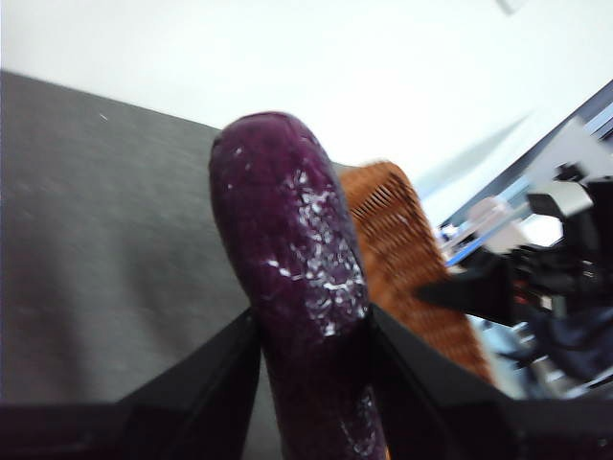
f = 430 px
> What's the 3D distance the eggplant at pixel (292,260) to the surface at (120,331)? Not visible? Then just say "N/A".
The distance from the eggplant at pixel (292,260) to the surface at (120,331) is 38.8cm.
